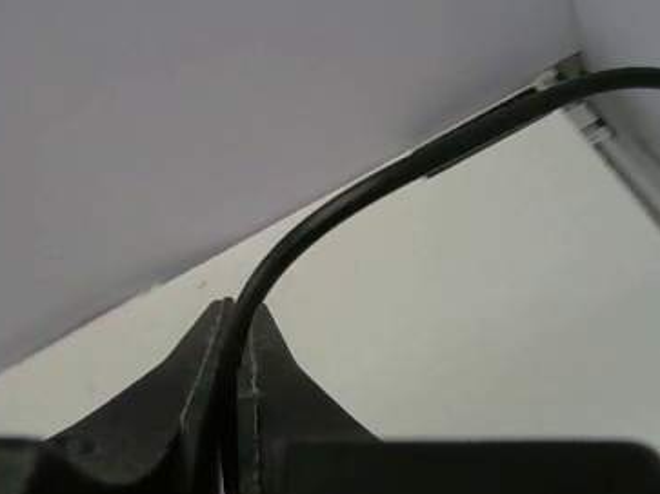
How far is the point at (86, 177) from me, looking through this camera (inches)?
20.8 in
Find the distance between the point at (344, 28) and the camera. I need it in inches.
19.7 in
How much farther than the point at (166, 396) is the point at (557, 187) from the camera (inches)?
17.0 in
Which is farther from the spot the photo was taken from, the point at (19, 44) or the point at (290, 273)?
The point at (290, 273)
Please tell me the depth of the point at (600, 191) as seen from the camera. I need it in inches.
20.0 in
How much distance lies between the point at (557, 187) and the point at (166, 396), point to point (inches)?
18.6 in
